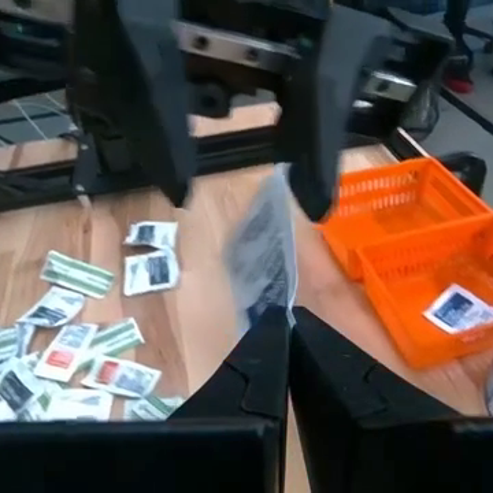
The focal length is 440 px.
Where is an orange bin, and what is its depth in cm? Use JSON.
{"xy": [477, 254], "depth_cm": 44.0}
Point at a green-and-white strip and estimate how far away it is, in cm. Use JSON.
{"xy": [69, 273], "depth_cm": 46.9}
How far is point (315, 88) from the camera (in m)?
0.143
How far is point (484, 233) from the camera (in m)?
0.425
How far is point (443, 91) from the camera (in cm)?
263.9
